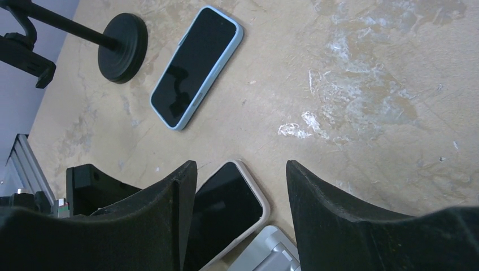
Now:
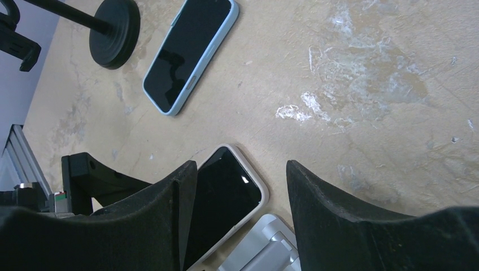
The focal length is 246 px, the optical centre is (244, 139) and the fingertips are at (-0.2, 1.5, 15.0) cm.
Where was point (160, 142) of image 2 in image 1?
[166, 155]
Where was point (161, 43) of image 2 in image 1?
[169, 61]
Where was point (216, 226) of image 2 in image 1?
[220, 237]
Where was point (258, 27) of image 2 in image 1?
[262, 49]
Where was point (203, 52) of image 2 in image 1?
[209, 71]
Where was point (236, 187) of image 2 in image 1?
[239, 201]
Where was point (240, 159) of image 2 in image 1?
[245, 174]
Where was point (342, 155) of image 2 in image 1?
[340, 171]
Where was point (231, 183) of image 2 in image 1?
[235, 197]
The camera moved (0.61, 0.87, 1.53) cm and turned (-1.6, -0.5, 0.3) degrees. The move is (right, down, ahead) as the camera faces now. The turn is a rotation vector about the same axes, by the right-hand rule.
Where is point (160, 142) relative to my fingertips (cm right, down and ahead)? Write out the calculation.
Match in image 1: (166, 155)
Lens distortion: small
Corrected for the turn = (166, 155) rotated by (1.6, 0.5, -0.3) degrees = (169, 148)
Disparity in x = 169 - 160 = 9 px, too small to triangulate
Estimated depth ≈ 31.4 cm
Right of the camera = (x - centre x) * depth / focal length = (160 - 244) * 31.4 / 246 = -10.7 cm
Down from the camera = (y - centre y) * depth / focal length = (142 - 139) * 31.4 / 246 = 0.4 cm
Offset = (right, down, depth) - fingertips = (-10.7, 0.4, 31.4) - (-0.2, 1.5, 15.0) = (-10.5, -1.1, 16.4) cm
Between the fingers? no
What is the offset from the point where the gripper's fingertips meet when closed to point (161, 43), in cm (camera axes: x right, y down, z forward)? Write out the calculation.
Match in image 1: (169, 61)
Lens distortion: small
Corrected for the turn = (169, 61) rotated by (1.6, 0.5, -0.3) degrees = (170, 54)
Disparity in y = 54 - 43 = 11 px
Pixels from centre = 54 - 139 = -85 px
Depth = (focal length * move down - pixels from centre * move ahead) / disparity = (246 * 0.87 - (-85) * 1.53) / 11 = (214.02 - (-130.05)) / 11 = 344.07 / 11 = 31.3 cm
Right of the camera = (x - centre x) * depth / focal length = (161 - 244) * 31.3 / 246 = -10.6 cm
Down from the camera = (y - centre y) * depth / focal length = (43 - 139) * 31.3 / 246 = -12.2 cm
Offset = (right, down, depth) - fingertips = (-10.6, -12.2, 31.3) - (-0.2, 1.5, 15.0) = (-10.4, -13.7, 16.3) cm
Between the fingers? no
